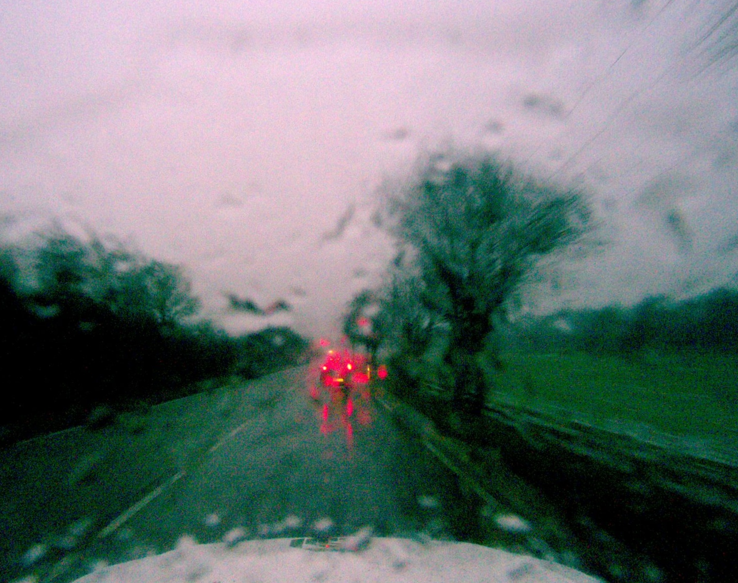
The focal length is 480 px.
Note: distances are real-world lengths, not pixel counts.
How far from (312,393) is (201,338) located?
53.8 metres

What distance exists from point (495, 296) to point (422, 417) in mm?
9114

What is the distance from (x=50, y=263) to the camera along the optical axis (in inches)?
706

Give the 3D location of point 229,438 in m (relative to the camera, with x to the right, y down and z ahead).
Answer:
(-2.69, 2.79, 8.73)

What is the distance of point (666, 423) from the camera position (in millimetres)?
24547

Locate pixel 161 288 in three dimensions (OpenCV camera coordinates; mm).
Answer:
(-18783, -308, 42092)

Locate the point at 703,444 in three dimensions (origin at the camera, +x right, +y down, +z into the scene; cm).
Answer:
(1273, 586, 1909)

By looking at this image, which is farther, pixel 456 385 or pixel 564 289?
pixel 456 385

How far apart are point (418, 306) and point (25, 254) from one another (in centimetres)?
2315

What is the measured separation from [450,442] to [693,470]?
10548mm

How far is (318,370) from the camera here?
21.0 metres

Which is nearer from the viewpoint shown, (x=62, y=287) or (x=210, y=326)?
(x=62, y=287)

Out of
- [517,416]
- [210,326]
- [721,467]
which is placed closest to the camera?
[721,467]

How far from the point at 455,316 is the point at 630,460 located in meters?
9.72

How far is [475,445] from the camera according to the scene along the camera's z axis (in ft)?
27.7

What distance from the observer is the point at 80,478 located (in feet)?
18.7

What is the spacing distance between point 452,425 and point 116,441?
6.87 m

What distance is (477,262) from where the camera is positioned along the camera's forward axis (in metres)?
20.3

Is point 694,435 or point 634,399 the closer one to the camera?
point 694,435

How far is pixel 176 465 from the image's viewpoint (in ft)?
21.1

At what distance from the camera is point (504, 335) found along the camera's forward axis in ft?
64.4

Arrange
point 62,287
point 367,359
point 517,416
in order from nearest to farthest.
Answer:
point 62,287 < point 517,416 < point 367,359

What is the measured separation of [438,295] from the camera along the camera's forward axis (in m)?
23.5
